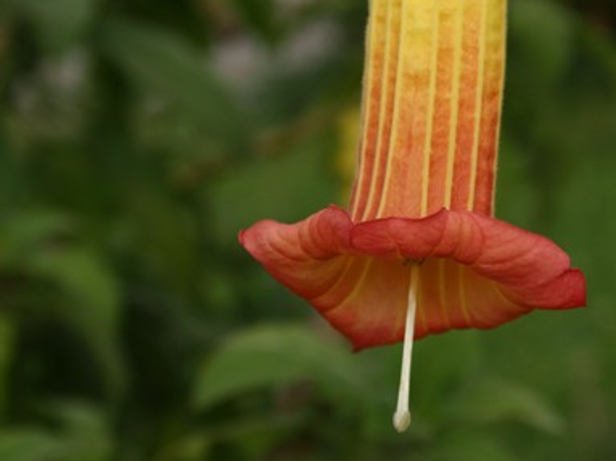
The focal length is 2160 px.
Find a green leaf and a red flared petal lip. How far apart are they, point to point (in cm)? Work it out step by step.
Green leaf: pixel (274, 363), depth ≈ 71.2 cm
Red flared petal lip: pixel (381, 264), depth ≈ 46.0 cm
Gap in the image plane ≈ 7.2 cm
Depth gap = 71.2 - 46.0 = 25.2 cm
Total distance = sqrt(gap in the image plane^2 + depth gap^2) = sqrt(7.2^2 + 25.2^2) = 26.2 cm
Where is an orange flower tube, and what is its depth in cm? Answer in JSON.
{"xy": [428, 58], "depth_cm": 45.4}
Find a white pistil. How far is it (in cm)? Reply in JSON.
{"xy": [406, 359], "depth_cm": 43.2}
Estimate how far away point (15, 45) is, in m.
0.915
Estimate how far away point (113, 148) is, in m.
0.972
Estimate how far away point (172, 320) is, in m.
0.973
